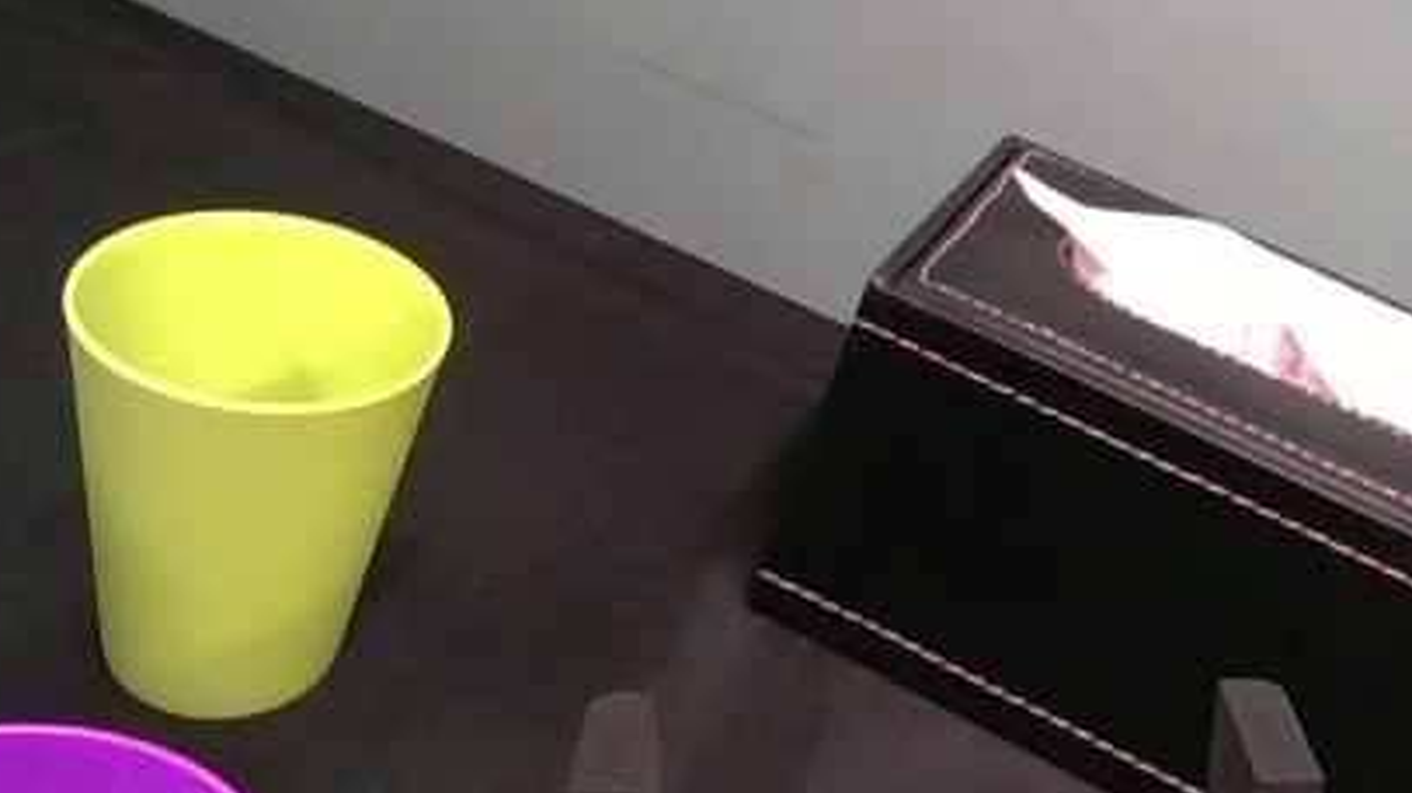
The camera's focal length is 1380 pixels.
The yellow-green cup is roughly 53 mm across.
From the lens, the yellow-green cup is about 275 mm away.
